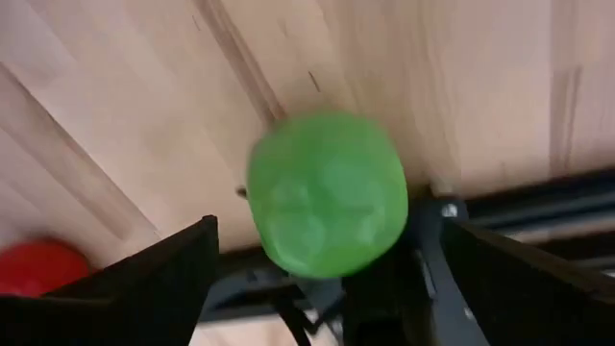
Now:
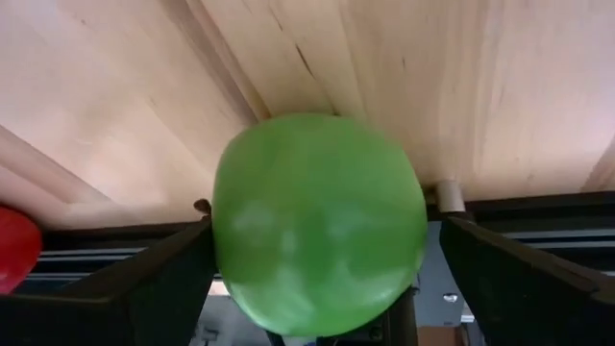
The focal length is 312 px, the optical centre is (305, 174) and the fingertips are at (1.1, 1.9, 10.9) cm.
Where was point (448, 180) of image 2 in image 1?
[438, 176]
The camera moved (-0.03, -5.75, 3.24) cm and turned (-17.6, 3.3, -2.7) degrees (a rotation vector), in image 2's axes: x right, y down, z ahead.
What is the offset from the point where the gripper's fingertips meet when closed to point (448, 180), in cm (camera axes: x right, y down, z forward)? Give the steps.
Same point in image 1: (438, 176)
Lens distortion: small
Without the rotation = (438, 176) rotated by (17.6, -3.3, 2.7) degrees = (424, 85)
Disparity in y = 85 - 180 = -95 px
Pixels from centre = 85 - 174 = -89 px
Depth = (focal length × move down - pixels from centre × move ahead) / disparity = (312 × (-5.75) - (-89) × 3.24) / (-95) = (-1794 - (-288.36)) / (-95) = -1505.64 / (-95) = 15.8 cm
Right of the camera = (x - centre x) × depth / focal length = (448 - 305) × 15.8 / 312 = 7.2 cm
Down from the camera = (y - centre y) × depth / focal length = (180 - 174) × 15.8 / 312 = 0.3 cm
From the fingertips = (right, down, depth) - fingertips = (7.2, 0.3, 15.8) - (1.1, 1.9, 10.9) = (6.1, -1.6, 4.9) cm
If I closed now, would that point be between the fingertips? no
